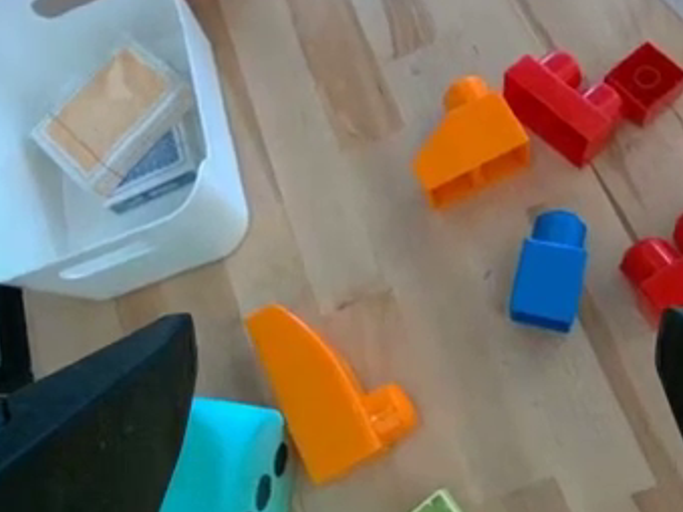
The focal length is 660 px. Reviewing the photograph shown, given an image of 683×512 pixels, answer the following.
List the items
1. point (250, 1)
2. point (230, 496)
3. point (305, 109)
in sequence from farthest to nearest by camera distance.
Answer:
1. point (250, 1)
2. point (305, 109)
3. point (230, 496)

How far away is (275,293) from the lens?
39.4cm

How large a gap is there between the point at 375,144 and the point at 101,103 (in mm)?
174

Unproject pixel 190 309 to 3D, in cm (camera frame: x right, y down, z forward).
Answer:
(-9.1, 3.2, 40.7)

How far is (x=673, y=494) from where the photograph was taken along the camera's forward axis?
0.304m

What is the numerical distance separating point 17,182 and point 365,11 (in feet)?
0.801

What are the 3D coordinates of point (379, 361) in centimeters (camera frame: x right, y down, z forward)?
(2.2, 5.8, 36.4)

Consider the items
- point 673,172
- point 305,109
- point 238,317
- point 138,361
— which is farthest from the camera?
point 305,109

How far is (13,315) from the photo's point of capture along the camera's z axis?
17.42 inches

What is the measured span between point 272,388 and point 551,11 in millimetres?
281

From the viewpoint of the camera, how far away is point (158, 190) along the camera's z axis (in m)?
0.418

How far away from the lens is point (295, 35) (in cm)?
44.6

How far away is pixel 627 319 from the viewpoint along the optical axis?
33.2 centimetres

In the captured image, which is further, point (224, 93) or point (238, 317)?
point (224, 93)

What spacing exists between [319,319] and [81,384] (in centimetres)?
30.1

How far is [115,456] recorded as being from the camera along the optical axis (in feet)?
0.268

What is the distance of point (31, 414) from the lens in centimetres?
7.4

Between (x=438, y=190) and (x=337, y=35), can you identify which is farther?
(x=337, y=35)

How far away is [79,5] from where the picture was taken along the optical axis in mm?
435

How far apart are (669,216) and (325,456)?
0.220 metres

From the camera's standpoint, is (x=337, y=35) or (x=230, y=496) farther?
(x=337, y=35)

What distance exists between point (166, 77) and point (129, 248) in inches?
4.65

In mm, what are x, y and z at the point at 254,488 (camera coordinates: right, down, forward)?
(-40, 109, 314)
